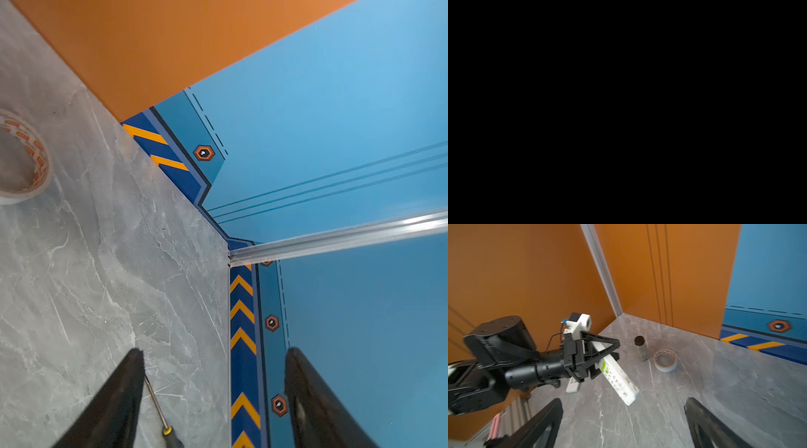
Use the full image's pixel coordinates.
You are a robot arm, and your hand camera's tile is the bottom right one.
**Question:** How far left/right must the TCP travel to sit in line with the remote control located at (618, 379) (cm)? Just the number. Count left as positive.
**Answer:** 0.7

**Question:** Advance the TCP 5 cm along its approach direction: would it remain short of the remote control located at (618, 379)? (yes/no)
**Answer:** yes

